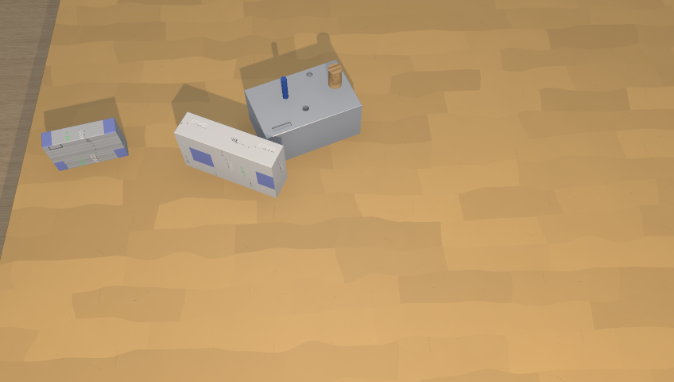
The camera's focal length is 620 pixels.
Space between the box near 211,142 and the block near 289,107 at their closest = 0.008 m
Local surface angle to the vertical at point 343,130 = 0°
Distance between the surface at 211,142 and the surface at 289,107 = 0.112 m
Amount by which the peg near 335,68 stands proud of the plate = 0.030 m
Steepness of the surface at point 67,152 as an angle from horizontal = 90°
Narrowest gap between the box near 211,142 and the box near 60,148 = 0.080 m
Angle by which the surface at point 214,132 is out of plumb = 90°
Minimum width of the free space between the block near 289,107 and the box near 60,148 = 0.168 m
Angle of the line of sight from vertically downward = 29°
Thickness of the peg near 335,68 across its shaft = 0.018 m
